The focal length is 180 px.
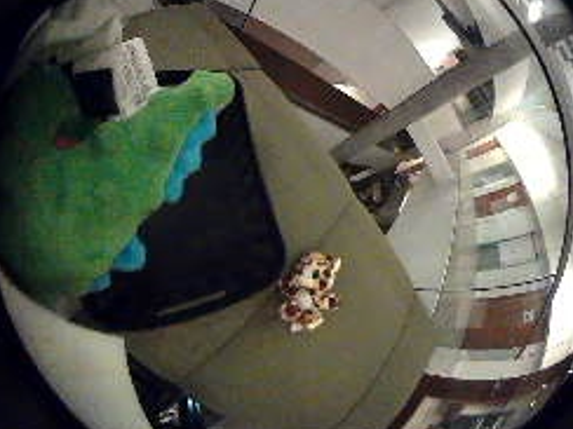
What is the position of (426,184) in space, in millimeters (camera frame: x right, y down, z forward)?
(3970, -779, 4048)

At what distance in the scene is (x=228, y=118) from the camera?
33.1 cm

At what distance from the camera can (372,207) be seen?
511.0 centimetres

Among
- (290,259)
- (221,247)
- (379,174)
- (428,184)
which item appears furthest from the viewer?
(379,174)

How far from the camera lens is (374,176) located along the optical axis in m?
5.304

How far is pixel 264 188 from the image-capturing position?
25.1 cm

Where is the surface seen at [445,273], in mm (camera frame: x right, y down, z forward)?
(2301, 957, 1939)

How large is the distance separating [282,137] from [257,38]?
5.260 meters

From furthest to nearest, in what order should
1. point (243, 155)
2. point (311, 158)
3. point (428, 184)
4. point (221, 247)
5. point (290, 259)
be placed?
1. point (428, 184)
2. point (311, 158)
3. point (290, 259)
4. point (221, 247)
5. point (243, 155)

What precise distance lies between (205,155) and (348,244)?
452 mm

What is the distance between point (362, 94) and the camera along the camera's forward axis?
13.736ft

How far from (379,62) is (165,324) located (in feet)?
14.684

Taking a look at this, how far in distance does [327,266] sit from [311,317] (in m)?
0.112

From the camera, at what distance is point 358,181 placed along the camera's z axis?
544.3cm

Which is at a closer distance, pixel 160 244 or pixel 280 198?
pixel 160 244

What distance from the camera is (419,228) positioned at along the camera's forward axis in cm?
306.4

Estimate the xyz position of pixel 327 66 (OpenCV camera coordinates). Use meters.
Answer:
(1.069, -4.083, 3.768)

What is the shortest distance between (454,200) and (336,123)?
3.629m

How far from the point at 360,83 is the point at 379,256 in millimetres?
4266

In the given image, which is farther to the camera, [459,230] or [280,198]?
[459,230]

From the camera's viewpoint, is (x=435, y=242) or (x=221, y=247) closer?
(x=221, y=247)

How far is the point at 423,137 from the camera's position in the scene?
3.447m

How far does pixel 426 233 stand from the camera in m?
2.822
